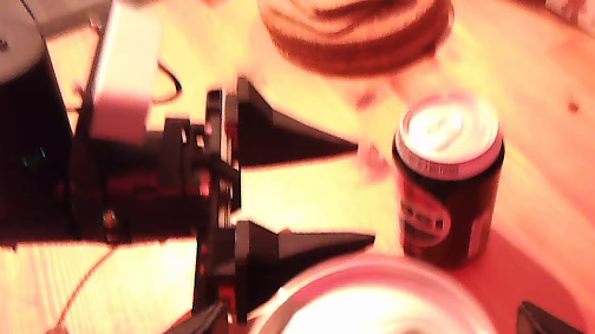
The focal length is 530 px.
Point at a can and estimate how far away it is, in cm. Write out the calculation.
Pixel: (448, 148)
Edges: (398, 180), (498, 180)
Size in pixels = 498 − 398 = 100 px
Physical size ≈ 5.8 cm
Distance = focal length × physical size / size in pixels = 530 × 5.8 / 100 = 30.7 cm
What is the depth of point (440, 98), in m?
0.315
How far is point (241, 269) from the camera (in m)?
0.250
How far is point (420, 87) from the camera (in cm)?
48.8
